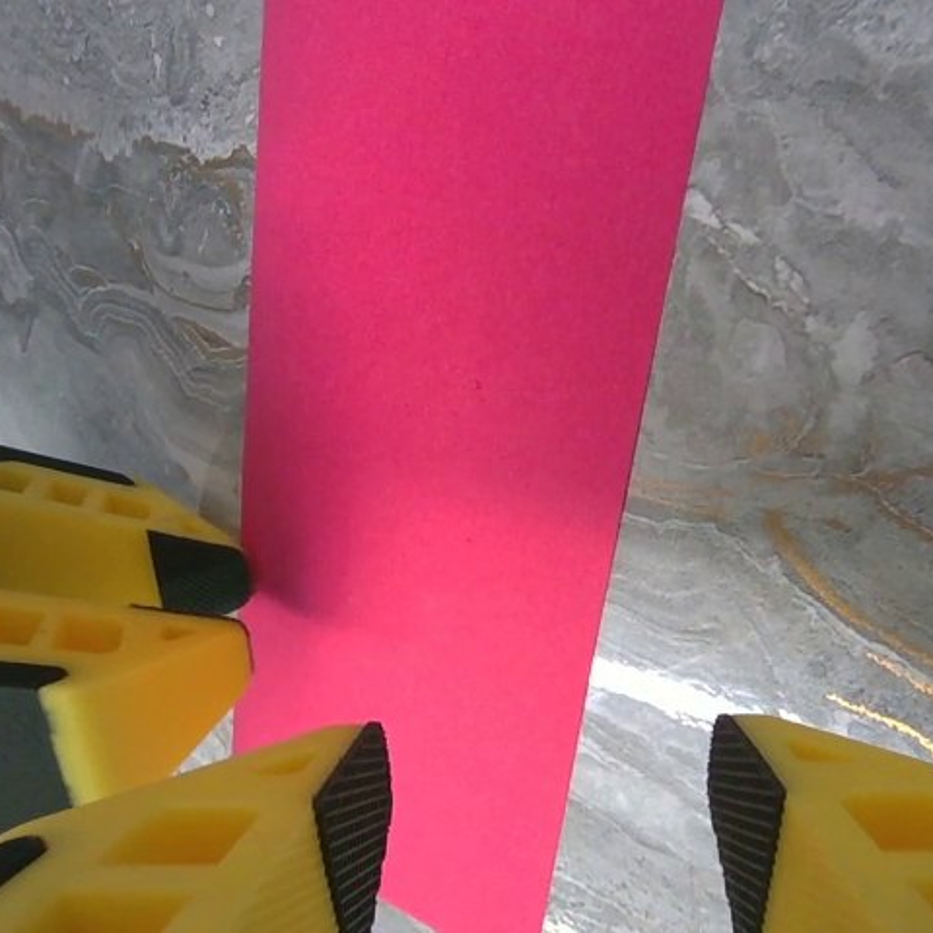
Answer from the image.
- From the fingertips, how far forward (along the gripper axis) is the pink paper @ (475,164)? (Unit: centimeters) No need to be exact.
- Close to 8cm.
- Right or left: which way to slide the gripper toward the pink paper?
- Left, no doubt.
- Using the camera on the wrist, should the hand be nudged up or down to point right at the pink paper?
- Direction: up.
